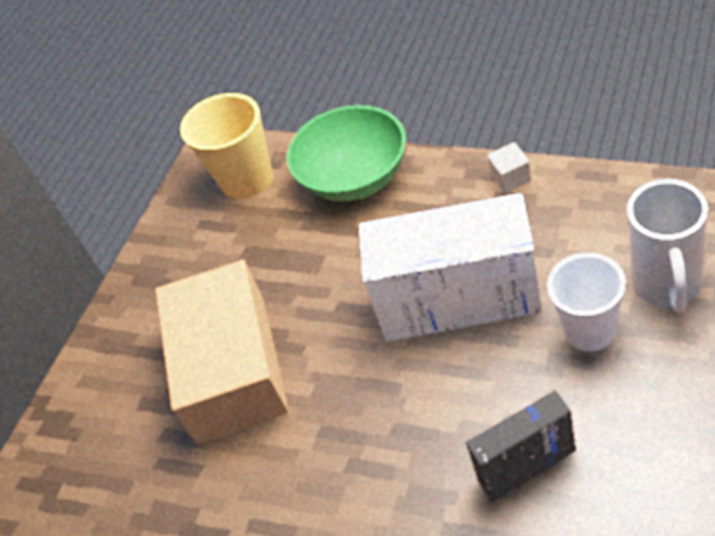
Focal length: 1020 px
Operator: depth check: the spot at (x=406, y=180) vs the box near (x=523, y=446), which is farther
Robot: the spot at (x=406, y=180)
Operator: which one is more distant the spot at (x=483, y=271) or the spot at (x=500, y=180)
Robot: the spot at (x=500, y=180)
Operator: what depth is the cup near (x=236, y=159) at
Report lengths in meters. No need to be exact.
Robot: 1.12 meters
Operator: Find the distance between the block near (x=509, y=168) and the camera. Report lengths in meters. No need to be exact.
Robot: 1.07 meters
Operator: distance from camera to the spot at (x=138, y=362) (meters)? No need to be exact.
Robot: 1.07 meters
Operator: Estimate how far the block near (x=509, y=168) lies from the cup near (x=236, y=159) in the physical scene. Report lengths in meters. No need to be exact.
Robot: 0.29 meters
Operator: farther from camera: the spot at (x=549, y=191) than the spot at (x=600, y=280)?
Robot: yep
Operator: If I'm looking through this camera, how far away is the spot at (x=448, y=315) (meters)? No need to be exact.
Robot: 0.98 meters
